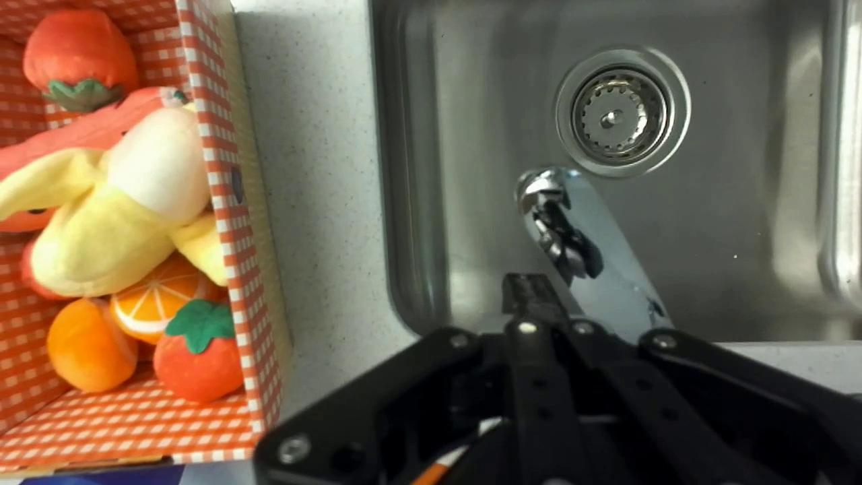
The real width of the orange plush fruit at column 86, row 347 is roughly 0.042 m.
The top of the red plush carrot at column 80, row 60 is 0.061 m above the work surface.
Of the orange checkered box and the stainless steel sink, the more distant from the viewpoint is the stainless steel sink.
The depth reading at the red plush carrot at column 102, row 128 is 0.271 m.
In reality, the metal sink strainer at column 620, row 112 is 0.116 m wide.
